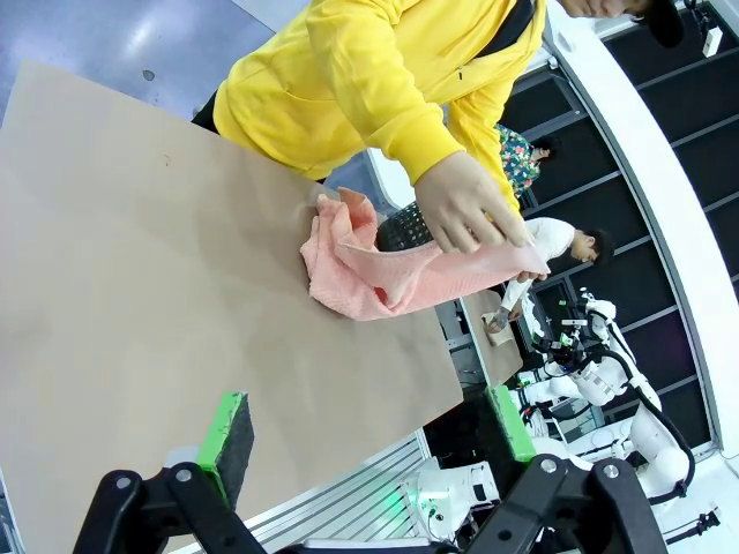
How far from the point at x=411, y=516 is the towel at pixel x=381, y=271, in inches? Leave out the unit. 26.7
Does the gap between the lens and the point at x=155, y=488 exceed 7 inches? no
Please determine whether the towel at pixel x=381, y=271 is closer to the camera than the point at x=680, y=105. yes
